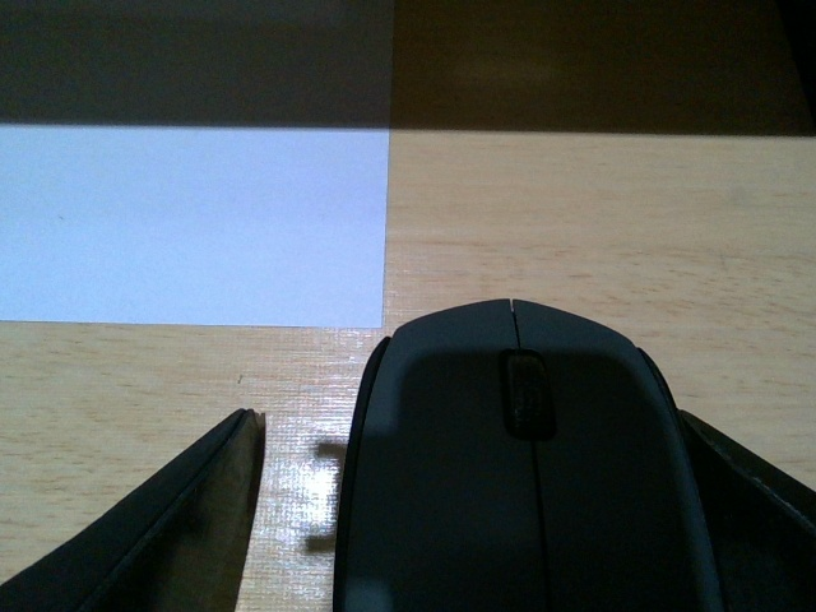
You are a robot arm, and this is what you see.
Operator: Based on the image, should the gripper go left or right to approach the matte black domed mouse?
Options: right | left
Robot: right
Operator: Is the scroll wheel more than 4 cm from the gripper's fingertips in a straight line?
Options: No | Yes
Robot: No
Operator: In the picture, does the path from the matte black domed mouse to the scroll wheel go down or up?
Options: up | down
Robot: up
